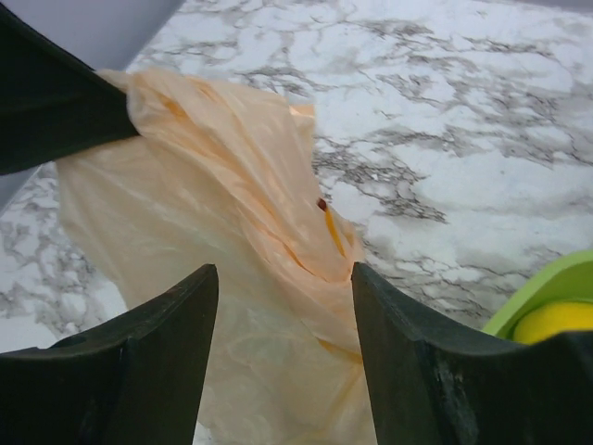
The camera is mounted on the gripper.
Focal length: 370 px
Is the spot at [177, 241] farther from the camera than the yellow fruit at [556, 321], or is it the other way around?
the yellow fruit at [556, 321]
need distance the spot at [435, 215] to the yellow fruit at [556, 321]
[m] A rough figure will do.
0.14 meters
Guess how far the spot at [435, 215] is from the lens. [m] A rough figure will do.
0.37 meters
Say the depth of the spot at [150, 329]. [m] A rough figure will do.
0.08 meters
